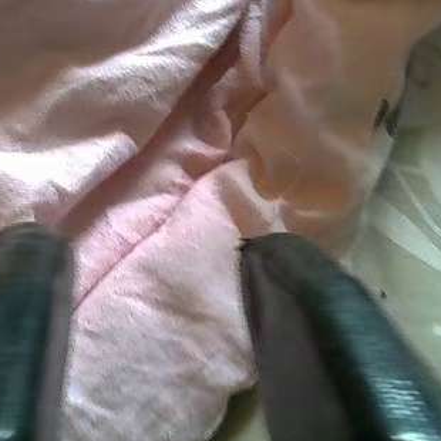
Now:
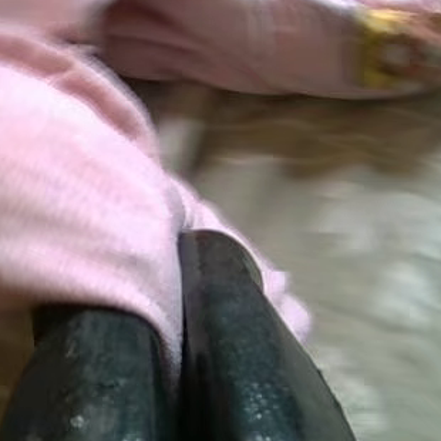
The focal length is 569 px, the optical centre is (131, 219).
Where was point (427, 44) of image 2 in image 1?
out of view
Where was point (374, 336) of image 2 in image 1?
out of view
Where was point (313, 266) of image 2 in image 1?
out of view
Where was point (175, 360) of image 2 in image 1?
on the gripper
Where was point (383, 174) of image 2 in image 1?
out of view
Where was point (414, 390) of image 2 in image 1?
out of view
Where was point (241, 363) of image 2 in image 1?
on the gripper
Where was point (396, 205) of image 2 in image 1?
out of view
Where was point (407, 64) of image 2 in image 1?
out of view
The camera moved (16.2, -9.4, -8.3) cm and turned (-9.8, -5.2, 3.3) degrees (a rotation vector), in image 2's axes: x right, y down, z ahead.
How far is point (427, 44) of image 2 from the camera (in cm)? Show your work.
Match in image 1: out of view, so can't triangulate
Depth by eye ~ 24.3 cm
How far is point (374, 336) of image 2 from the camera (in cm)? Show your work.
Match in image 1: out of view, so can't triangulate
Depth by eye ~ 25.6 cm
